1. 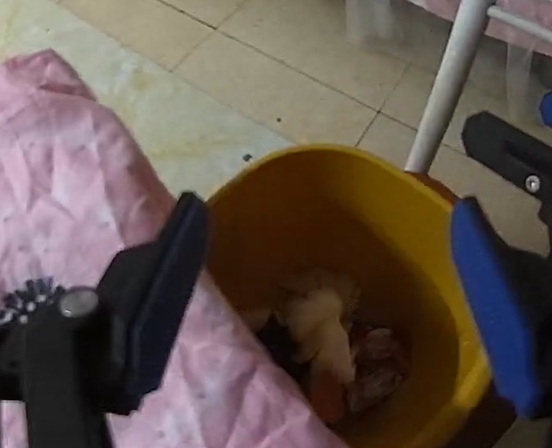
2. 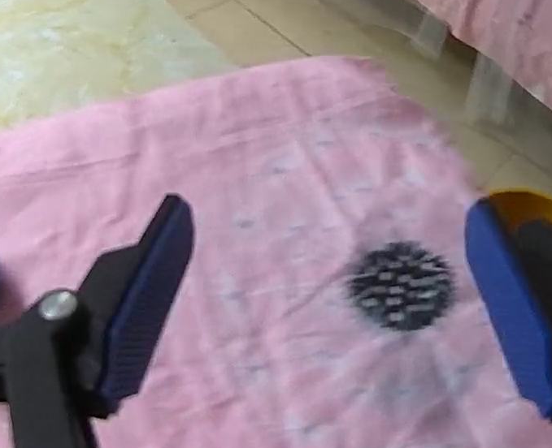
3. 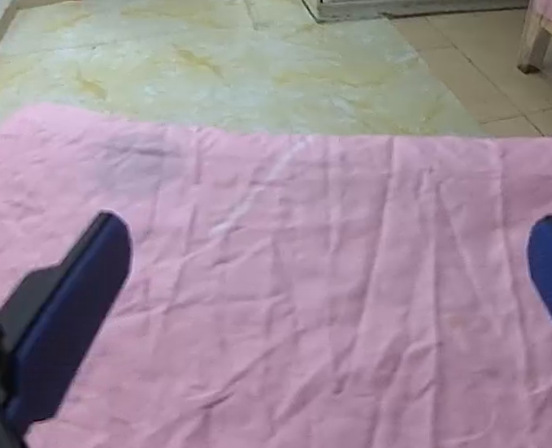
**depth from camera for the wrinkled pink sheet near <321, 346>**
Estimated at 20.3cm.

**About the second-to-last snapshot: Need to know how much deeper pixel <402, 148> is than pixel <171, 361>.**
Around 7.0cm, I think.

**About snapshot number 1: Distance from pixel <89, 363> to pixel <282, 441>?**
My estimate is 13.0cm.

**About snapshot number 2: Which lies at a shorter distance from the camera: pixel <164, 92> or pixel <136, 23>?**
Closer: pixel <164, 92>

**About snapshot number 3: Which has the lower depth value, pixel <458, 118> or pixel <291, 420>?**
Pixel <291, 420>, by the look of it.

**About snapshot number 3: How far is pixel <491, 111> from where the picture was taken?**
The camera is 155.3cm from pixel <491, 111>.

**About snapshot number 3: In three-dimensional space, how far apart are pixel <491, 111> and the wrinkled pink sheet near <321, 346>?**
Around 157.9cm, point to point.

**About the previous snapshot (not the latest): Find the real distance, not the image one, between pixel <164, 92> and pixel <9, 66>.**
It's about 130.2cm.

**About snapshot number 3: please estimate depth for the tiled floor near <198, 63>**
Its depth is about 178.6cm.

